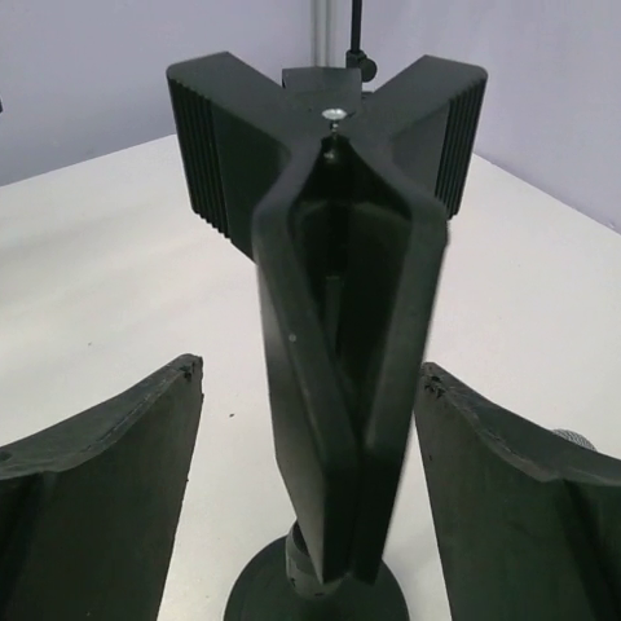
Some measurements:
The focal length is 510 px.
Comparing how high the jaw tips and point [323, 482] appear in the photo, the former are higher.
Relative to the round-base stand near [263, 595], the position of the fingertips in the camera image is higher.
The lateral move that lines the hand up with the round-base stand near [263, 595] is 1 in to the left.
